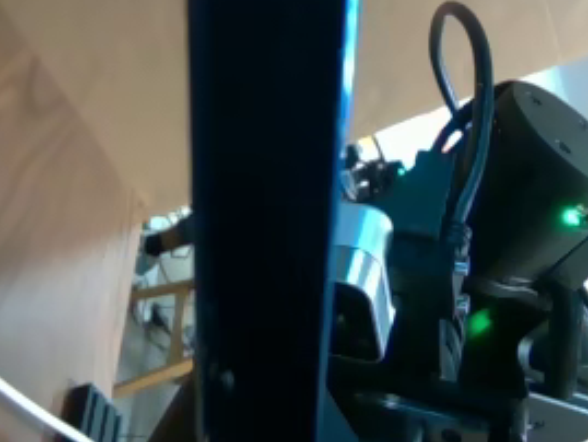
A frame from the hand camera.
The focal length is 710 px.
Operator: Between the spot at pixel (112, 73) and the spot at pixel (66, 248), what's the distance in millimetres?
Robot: Roughly 236 millimeters.
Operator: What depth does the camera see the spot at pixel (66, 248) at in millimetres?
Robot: Roughly 771 millimeters from the viewpoint.
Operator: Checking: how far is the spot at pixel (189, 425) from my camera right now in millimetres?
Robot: The spot at pixel (189, 425) sits about 76 millimeters away.
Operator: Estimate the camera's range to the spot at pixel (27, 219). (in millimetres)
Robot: Its depth is about 714 millimeters.
